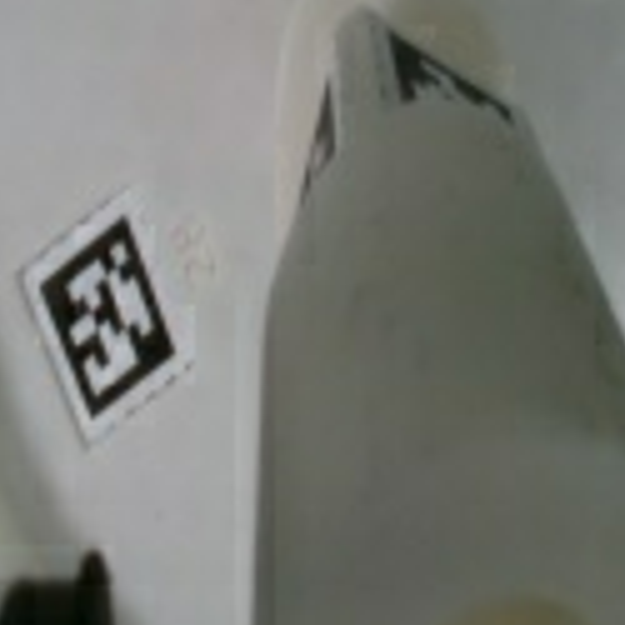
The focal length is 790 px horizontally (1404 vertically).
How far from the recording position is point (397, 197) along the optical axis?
0.267ft

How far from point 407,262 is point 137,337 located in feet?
0.35

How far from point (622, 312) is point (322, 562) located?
126 millimetres

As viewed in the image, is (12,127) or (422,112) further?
(12,127)

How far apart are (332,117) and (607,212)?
92 mm

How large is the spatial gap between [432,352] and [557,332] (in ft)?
0.04

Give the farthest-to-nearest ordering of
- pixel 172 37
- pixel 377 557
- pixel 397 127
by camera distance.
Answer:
pixel 172 37 → pixel 397 127 → pixel 377 557

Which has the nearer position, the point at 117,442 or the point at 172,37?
the point at 172,37

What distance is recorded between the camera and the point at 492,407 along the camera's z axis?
0.06 metres

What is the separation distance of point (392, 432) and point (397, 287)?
0.47 inches

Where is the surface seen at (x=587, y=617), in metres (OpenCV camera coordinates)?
(0.022, 0.014, 0.063)

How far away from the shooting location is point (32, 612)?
81 millimetres

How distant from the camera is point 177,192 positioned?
0.16m

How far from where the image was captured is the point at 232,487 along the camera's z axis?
17.9 cm

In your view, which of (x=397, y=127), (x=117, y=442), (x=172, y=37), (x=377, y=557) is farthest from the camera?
(x=117, y=442)

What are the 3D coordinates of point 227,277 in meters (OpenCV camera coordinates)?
(-0.018, -0.004, 0.166)

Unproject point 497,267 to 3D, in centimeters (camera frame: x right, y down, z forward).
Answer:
(1.7, -0.2, 7.1)

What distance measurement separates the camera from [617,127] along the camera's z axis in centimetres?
15.9

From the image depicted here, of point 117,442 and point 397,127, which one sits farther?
point 117,442

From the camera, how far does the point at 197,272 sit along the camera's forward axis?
0.17 metres

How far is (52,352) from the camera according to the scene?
0.559ft

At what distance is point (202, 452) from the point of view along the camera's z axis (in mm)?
177

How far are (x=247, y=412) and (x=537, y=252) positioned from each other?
0.351ft
